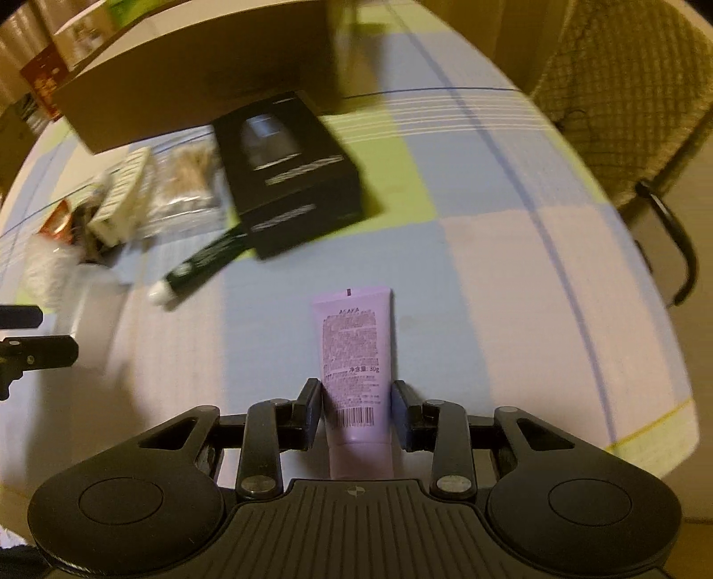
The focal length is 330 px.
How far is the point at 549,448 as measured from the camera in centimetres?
6.9

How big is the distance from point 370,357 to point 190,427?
0.293 feet

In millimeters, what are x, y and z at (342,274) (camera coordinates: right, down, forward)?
(-6, -20, 204)

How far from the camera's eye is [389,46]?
32.3 centimetres

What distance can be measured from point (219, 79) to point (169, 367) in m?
0.249

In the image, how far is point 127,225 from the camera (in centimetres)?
21.0

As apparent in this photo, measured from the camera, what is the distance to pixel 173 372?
0.188 metres

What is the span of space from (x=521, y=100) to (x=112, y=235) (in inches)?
16.22

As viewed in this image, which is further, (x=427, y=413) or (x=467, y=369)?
(x=467, y=369)

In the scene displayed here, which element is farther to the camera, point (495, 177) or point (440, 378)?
point (495, 177)

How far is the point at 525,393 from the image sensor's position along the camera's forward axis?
6.64 inches

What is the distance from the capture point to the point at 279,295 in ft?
0.662

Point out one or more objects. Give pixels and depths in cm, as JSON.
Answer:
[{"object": "purple tube", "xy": [357, 352], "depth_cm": 15.2}]

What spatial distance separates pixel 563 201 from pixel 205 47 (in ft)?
1.061

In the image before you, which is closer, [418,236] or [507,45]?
[418,236]

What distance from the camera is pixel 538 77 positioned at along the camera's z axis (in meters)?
0.487

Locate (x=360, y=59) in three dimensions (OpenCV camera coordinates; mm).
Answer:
(9, -292, 310)

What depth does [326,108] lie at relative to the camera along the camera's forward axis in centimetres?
26.4
